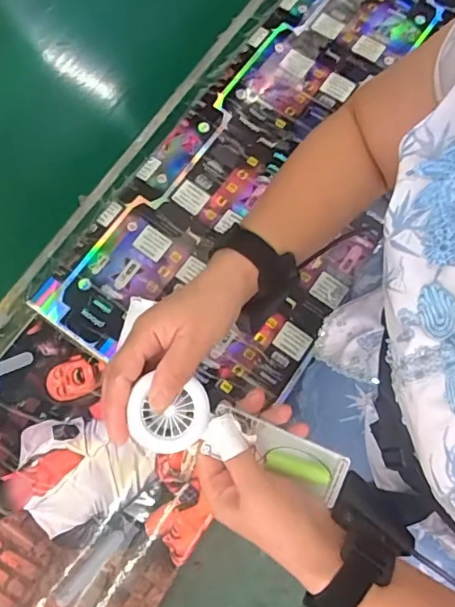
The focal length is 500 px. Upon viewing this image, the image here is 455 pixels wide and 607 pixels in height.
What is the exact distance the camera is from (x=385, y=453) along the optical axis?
0.40m

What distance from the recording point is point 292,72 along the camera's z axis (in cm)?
70.7

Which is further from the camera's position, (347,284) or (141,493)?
(347,284)

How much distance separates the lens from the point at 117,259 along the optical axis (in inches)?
24.59

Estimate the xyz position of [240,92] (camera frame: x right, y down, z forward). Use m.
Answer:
(0.017, -0.286, 0.691)

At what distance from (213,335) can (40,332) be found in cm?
32.8

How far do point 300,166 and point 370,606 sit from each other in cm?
31.6

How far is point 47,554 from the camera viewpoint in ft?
1.76

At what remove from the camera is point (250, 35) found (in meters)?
0.71

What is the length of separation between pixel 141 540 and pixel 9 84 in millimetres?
753

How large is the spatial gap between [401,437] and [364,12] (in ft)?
2.08

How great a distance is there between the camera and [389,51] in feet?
2.35

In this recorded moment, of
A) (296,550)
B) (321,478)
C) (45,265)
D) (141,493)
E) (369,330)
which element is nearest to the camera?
(296,550)

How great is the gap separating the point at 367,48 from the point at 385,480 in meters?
0.59

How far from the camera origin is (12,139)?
3.020 ft

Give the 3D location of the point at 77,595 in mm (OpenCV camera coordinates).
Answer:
(-160, 310, 523)

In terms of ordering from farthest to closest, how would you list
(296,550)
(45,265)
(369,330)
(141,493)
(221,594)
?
(221,594) > (45,265) > (141,493) > (369,330) > (296,550)

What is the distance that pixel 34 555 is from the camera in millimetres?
534

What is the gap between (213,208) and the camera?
0.65 meters

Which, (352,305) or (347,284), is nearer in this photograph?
(352,305)

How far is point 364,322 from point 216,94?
0.40 metres

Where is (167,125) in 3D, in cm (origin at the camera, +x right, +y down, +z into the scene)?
(-8.1, -23.8, 67.9)

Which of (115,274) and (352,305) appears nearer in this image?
(352,305)
